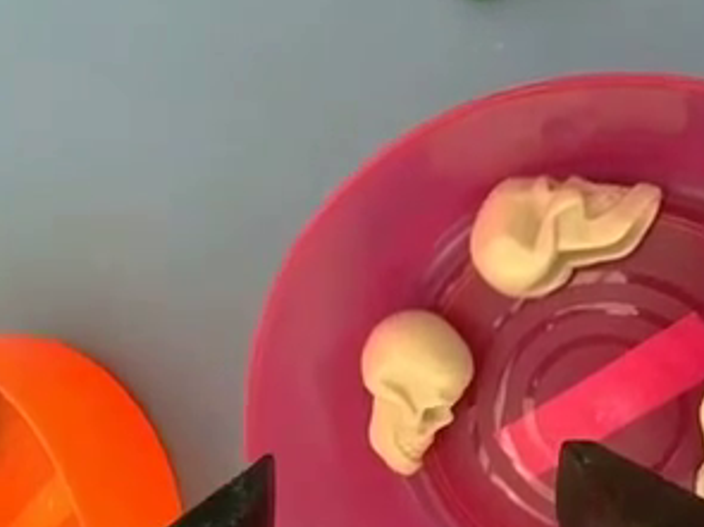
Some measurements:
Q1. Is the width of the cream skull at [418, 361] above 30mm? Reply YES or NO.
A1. NO

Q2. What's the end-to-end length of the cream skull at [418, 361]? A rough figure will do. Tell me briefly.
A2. At full length, the cream skull at [418, 361] measures close to 31mm.

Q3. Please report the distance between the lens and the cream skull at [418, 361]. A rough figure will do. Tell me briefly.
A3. Measured from the camera, the cream skull at [418, 361] is 156mm away.

